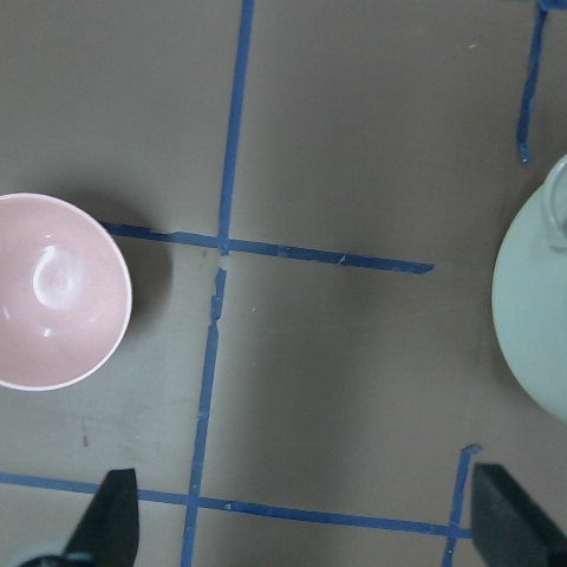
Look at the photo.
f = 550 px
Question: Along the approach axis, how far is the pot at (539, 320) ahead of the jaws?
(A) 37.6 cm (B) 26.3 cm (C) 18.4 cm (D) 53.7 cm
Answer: B

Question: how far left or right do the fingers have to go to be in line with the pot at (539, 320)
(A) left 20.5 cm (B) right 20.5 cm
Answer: B

